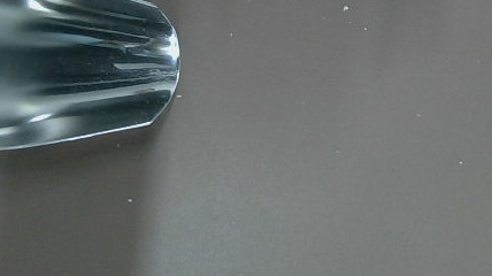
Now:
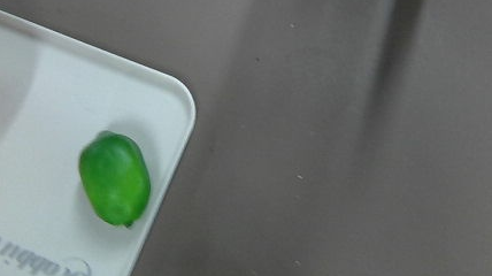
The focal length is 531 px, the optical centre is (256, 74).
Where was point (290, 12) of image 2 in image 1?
out of view
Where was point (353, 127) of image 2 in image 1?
out of view
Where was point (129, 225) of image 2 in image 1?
out of view
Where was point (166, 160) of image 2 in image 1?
out of view
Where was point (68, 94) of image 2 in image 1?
out of view
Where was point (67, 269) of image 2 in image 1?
out of view
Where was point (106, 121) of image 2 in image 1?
out of view
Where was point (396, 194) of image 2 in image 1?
out of view
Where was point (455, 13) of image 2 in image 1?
out of view
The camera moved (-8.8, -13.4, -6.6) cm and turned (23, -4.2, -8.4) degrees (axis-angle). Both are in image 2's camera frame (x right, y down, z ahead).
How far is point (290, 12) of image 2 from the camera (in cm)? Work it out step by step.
Same point in image 1: out of view, so can't triangulate
Estimated depth: about 47.0 cm
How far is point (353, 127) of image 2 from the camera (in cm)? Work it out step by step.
Same point in image 1: out of view, so can't triangulate
Estimated depth: about 43.6 cm
